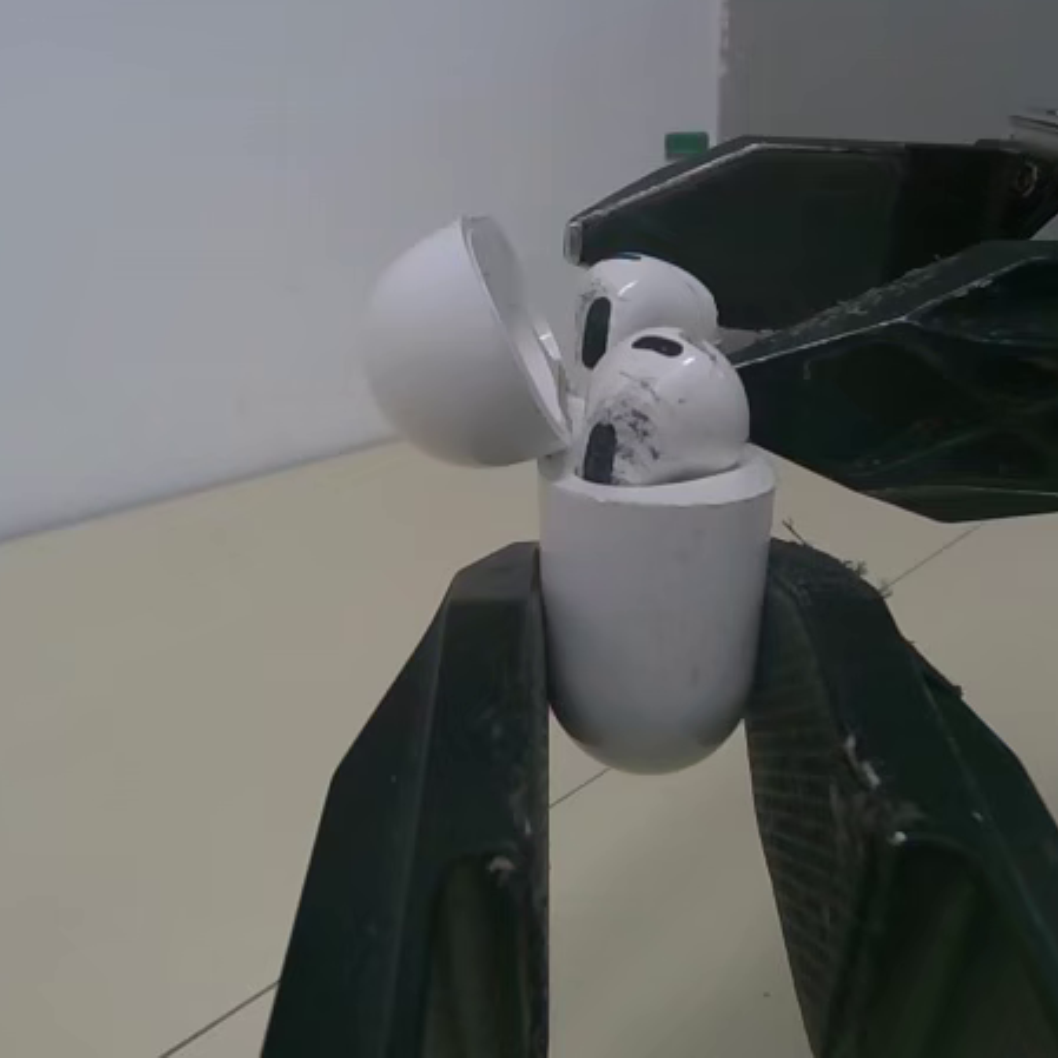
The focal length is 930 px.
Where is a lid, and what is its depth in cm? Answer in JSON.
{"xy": [463, 364], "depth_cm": 7.5}
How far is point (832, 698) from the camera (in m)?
0.066
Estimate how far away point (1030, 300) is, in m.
0.079
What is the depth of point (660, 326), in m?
0.082
